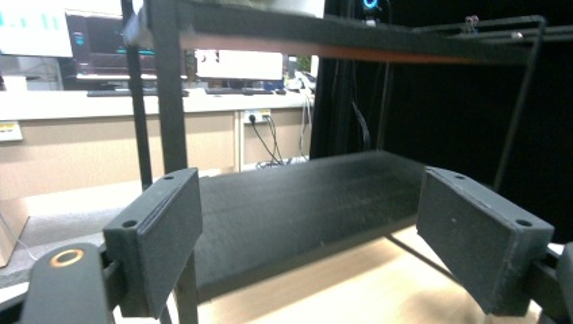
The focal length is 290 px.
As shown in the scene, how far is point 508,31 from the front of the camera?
2.826ft

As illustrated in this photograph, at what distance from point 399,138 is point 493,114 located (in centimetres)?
38.0

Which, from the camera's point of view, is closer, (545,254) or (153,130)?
(545,254)

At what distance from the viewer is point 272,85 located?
1.92 m

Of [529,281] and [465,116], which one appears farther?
[465,116]

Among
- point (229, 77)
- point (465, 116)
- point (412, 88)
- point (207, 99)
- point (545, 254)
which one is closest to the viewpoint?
point (545, 254)

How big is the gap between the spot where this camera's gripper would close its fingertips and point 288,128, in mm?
1639

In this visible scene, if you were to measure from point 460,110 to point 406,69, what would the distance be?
0.29m

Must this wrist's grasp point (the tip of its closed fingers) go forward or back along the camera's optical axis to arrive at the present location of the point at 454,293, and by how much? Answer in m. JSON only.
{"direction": "forward", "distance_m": 0.267}

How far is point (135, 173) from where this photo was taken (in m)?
1.34

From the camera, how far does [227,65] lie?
1.73 metres

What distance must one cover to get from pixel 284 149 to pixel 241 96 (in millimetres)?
398

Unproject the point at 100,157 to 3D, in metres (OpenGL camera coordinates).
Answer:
(-0.796, 0.022, -1.248)

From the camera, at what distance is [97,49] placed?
4.763ft

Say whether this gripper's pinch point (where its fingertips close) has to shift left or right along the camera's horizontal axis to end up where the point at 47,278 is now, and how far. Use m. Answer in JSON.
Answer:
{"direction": "left", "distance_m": 0.053}

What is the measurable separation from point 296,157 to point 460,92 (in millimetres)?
1004

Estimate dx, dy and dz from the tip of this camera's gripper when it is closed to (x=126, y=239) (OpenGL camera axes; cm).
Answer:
(-4.4, -0.9, 5.1)

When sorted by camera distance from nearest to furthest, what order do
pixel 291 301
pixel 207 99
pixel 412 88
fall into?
pixel 291 301 < pixel 412 88 < pixel 207 99

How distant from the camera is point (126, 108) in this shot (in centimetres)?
124.2

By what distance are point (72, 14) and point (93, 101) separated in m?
0.50

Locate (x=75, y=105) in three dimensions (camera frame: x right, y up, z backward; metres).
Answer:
(-0.837, 0.224, -1.151)

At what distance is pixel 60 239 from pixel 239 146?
2.969 ft

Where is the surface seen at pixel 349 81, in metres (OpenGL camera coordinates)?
(0.308, 0.398, -1.445)

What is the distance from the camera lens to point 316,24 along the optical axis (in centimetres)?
22.5

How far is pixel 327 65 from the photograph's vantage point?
5.215 feet

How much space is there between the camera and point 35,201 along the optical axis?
138.4 cm

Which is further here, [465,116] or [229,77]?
[229,77]
